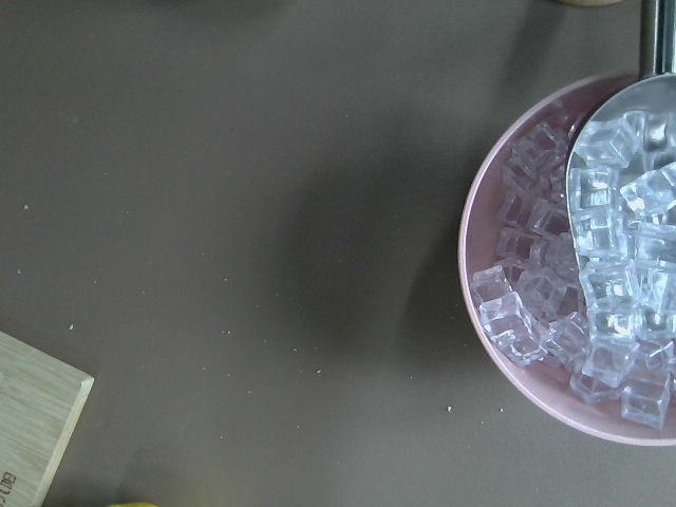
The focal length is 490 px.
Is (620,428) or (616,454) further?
(616,454)

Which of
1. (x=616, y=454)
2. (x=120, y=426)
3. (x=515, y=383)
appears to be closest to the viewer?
(x=515, y=383)

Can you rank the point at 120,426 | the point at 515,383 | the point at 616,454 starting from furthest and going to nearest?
the point at 120,426, the point at 616,454, the point at 515,383

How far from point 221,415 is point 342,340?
0.350ft

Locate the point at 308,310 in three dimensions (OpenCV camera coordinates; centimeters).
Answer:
(-2.3, 4.3, 36.3)

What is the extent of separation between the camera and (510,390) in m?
0.351

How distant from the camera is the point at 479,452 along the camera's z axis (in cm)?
35.1

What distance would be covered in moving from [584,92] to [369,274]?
17.9 cm

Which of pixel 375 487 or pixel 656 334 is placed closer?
pixel 656 334

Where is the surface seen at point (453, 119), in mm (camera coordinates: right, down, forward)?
(85, -98, 362)

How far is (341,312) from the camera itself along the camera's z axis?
14.21 inches

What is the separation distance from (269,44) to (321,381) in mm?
257

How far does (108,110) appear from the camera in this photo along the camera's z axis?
0.379 m

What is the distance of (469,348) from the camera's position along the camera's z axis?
1.163ft

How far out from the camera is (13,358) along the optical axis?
365mm

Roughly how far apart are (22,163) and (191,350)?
0.654ft

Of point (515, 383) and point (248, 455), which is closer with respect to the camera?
point (515, 383)

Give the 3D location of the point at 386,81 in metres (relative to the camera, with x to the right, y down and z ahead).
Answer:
(0.035, -0.127, 0.366)

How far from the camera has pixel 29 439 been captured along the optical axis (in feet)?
1.177

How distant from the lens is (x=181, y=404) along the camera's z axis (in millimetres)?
366

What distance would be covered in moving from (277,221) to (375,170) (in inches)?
3.26

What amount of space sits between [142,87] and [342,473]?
32.9 cm

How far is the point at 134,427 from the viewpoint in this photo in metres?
0.368
